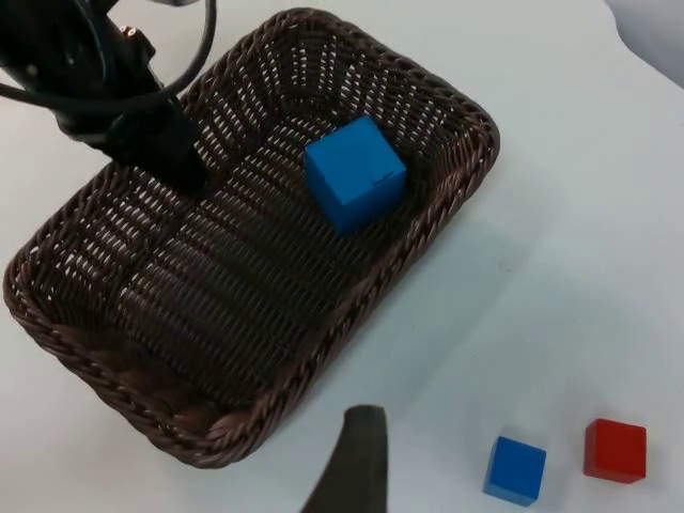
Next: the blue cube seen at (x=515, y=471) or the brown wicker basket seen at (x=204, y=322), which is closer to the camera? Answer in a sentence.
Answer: Between the blue cube seen at (x=515, y=471) and the brown wicker basket seen at (x=204, y=322), the lens is nearest to the blue cube.
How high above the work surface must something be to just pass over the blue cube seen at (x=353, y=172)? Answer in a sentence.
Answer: The top of the blue cube seen at (x=353, y=172) is 6.9 cm above the work surface.
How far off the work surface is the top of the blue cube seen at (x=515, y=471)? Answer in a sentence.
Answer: Measured up from the work surface, the highest point of the blue cube seen at (x=515, y=471) is at 3.0 cm.
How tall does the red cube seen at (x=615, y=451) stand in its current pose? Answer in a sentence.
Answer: In this pose, the height of the red cube seen at (x=615, y=451) is 2.9 cm.
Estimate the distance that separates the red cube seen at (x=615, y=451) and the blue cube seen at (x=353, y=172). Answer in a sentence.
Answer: The real-world distance between the red cube seen at (x=615, y=451) and the blue cube seen at (x=353, y=172) is approximately 23.2 cm.
